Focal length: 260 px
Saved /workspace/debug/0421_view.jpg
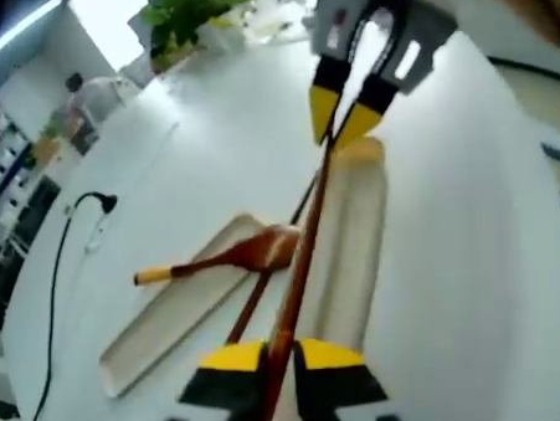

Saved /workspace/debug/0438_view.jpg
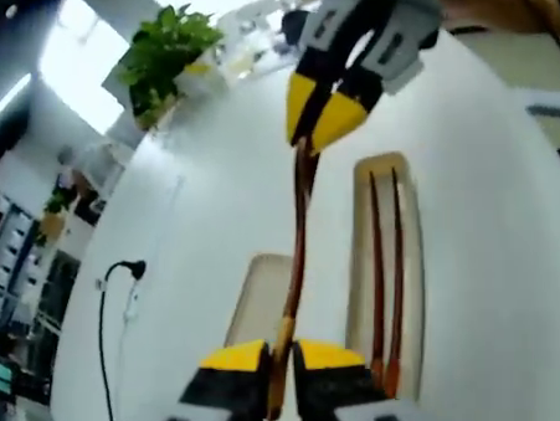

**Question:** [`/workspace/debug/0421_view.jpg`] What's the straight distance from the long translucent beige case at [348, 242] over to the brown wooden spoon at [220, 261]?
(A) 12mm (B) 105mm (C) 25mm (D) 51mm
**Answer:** B

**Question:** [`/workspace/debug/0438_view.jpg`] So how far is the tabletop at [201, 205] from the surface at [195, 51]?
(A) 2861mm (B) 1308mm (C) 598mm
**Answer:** C

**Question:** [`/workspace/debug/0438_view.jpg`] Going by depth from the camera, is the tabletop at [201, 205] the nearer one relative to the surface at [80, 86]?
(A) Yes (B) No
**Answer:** A

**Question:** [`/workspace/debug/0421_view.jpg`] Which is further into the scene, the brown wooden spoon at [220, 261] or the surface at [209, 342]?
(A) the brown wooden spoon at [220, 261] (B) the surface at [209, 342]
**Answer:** A

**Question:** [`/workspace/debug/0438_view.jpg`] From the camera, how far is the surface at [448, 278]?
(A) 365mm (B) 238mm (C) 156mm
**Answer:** C

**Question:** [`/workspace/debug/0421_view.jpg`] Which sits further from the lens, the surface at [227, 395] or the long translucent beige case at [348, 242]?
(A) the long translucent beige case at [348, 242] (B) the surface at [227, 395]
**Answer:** A

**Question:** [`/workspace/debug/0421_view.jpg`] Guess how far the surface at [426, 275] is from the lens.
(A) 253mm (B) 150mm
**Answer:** B

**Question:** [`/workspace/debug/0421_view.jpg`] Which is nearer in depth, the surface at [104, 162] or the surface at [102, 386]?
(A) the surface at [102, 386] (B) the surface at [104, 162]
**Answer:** A

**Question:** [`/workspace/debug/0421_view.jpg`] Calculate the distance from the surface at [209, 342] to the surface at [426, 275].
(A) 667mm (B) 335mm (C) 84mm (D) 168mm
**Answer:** D

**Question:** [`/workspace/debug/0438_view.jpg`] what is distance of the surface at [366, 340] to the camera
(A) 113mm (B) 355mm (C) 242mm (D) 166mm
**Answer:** D

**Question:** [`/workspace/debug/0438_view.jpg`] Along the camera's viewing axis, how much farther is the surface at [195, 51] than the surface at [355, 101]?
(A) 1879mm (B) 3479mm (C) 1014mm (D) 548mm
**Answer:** D

